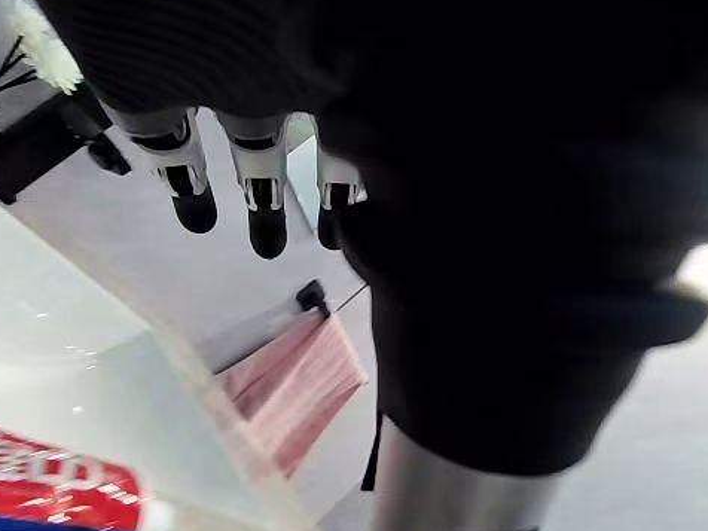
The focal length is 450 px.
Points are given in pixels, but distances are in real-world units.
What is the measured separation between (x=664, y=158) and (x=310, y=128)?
0.666 meters

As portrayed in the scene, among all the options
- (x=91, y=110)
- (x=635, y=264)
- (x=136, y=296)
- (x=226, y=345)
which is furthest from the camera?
(x=226, y=345)

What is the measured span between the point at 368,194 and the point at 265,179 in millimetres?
86

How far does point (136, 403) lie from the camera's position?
1.479 ft

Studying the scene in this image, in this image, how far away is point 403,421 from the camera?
0.232ft

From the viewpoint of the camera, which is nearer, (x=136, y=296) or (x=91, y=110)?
(x=91, y=110)

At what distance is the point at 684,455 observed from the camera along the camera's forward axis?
4.155ft

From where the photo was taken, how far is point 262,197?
0.155m

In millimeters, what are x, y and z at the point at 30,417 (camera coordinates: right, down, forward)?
(-306, 143, 390)

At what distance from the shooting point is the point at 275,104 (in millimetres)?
82

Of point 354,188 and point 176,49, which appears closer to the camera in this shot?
point 176,49

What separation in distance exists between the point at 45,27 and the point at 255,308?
1.716ft

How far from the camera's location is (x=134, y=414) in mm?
440

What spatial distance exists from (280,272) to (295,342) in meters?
0.148

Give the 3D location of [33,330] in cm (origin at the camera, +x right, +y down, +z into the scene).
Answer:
(-32.4, 6.6, 42.5)

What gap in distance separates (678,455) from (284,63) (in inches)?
63.62

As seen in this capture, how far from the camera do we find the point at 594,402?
0.064 metres

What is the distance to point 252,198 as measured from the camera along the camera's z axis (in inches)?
6.22

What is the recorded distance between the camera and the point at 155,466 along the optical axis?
393mm

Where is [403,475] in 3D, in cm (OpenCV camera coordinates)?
(0.8, 3.5, 7.3)

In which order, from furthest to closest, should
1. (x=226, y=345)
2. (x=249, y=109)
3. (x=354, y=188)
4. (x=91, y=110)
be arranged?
(x=226, y=345)
(x=91, y=110)
(x=354, y=188)
(x=249, y=109)

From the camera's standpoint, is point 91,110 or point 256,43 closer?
point 256,43

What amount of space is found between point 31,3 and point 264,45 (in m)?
0.490
